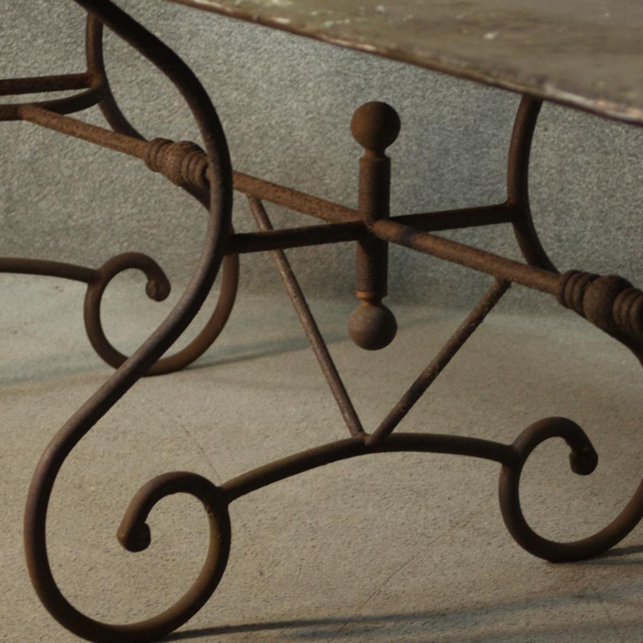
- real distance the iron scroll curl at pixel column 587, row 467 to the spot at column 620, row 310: 0.4 m.
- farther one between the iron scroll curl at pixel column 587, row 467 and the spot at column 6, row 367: The spot at column 6, row 367.
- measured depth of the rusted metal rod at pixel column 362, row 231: 2.4 m.
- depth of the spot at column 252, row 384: 3.0 m.
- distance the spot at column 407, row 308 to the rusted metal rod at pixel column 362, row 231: 1.2 m.
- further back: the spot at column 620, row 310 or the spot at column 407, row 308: The spot at column 407, row 308.
